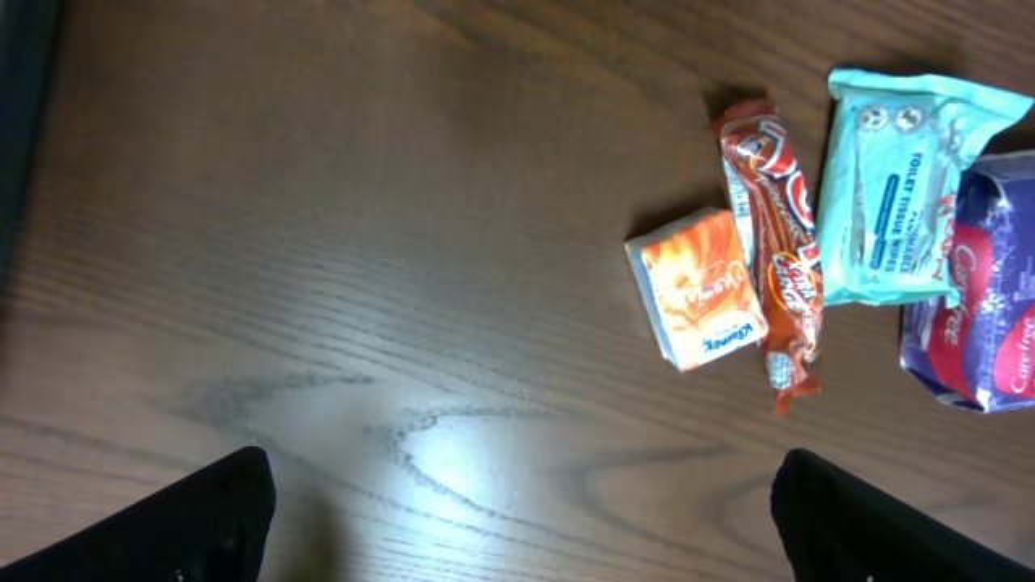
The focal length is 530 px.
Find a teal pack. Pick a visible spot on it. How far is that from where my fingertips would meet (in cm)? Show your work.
Where the fingertips would meet: pixel (516, 477), depth ~ 9.5 cm
Teal pack: pixel (917, 123), depth ~ 24.8 cm
Forward = object depth - fingertip depth = 24.8 - 9.5 = 15.3 cm
Right of the fingertips ~ 19.0 cm
Down from the fingertips ~ -11.4 cm
Total distance = sqrt(forward**2 + right**2 + down**2) = sqrt(15.3**2 + 19.0**2 + (-11.4)**2) = 26.9 cm
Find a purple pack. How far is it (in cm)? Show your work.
Pixel: (967, 345)
Opposite edges: (967, 172), (967, 408)
Span in the image = 408 - 172 = 236 px
Actual span ~ 12.7 cm
Distance = focal length * actual span / span in the image = 530 * 12.7 / 236 = 28.5 cm
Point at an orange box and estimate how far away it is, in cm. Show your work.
Pixel: (684, 257)
Opposite edges: (675, 221), (721, 354)
Span in the image = sqrt((721 - 675)**2 + (354 - 221)**2) = 141 px
Actual span ~ 7.4 cm
Distance = focal length * actual span / span in the image = 530 * 7.4 / 141 = 27.8 cm
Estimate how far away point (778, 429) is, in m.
0.322
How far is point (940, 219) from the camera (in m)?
0.250
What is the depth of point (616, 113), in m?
0.270
